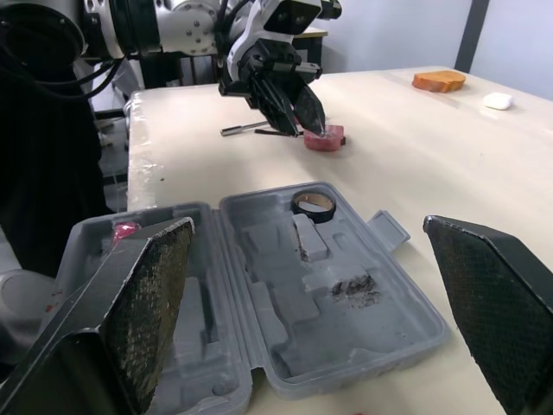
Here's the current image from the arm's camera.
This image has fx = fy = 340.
gripper opening for the black tape roll: 4.4 centimeters
